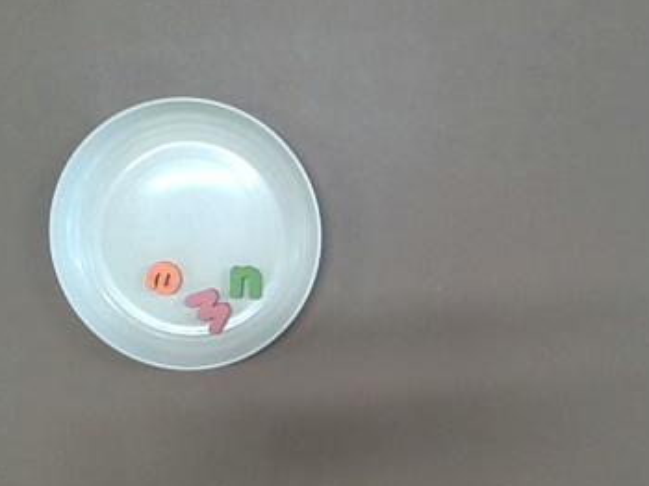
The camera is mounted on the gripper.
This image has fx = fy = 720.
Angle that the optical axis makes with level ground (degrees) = 86 deg
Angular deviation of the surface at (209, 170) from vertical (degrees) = 88 deg
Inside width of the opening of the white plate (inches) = 7 inches
